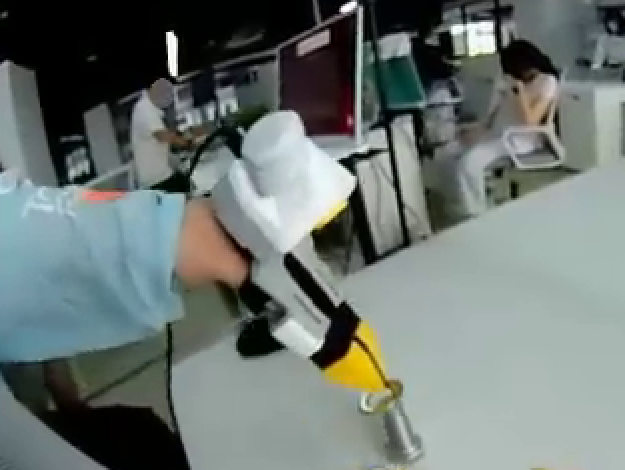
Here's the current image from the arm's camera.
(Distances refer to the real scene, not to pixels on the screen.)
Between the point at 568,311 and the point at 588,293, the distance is 5 centimetres.
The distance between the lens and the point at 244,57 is 511 centimetres.
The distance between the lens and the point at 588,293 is 44 centimetres.
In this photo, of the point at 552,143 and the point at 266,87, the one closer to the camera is the point at 552,143.
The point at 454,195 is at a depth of 232 centimetres.
